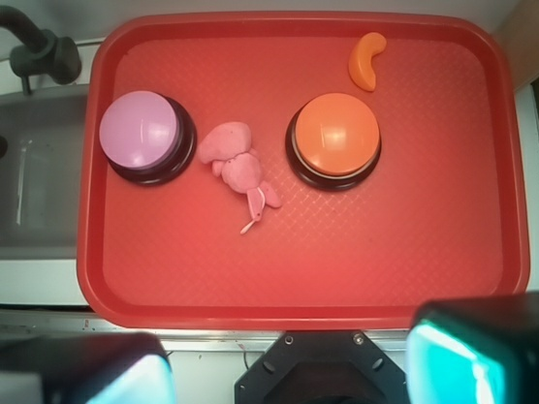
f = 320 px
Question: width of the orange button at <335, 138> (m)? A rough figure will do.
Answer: About 0.07 m.

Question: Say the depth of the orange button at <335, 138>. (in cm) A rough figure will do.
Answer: About 27 cm.

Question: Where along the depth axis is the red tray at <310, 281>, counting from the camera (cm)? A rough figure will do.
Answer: About 29 cm.

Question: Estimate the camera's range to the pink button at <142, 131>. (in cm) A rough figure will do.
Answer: About 27 cm.

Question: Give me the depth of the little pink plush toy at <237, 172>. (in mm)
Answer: About 263 mm.

